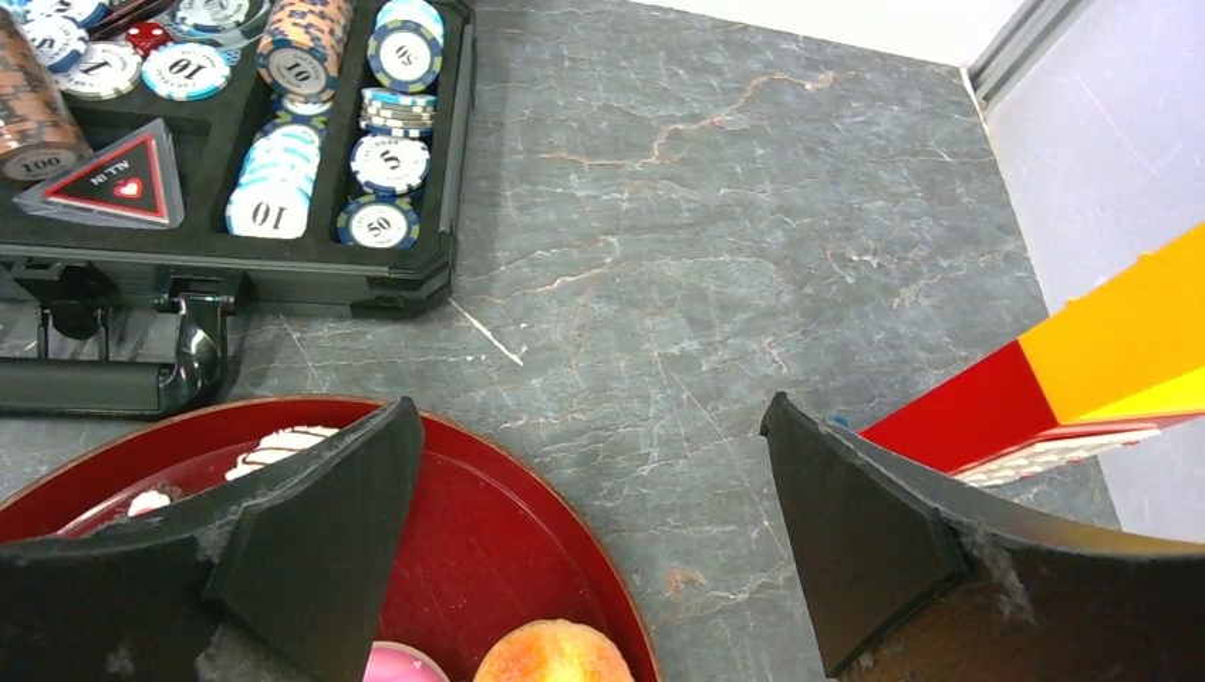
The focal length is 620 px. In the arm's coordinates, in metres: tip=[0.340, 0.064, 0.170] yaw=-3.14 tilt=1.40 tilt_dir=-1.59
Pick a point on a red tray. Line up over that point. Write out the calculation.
Red tray: at (503, 564)
Going straight down, the gripper lands at: (542, 540)
Gap right in the image ≈ -0.017 m
Gap up in the image ≈ -0.011 m
Image right, in the arm's axes = (cos(yaw), sin(yaw)) = (cos(-3.14), sin(-3.14)) = (-1.000, -0.002)
Image up, in the arm's axes = (-sin(yaw), cos(yaw)) = (0.002, -1.000)
Move = gap right × image right + gap up × image up = -0.017 × (-1.000, -0.002) + (-0.011) × (0.002, -1.000) = (0.017, 0.011) m
Target = tip + move = (0.340, 0.064) + (0.017, 0.011) = (0.357, 0.075) m
Distance to move = √(0.017² + 0.011²) = 0.02025 m
Lined up before moving (within 0.02 m)? 0.02025 ≥ 0.02, so no
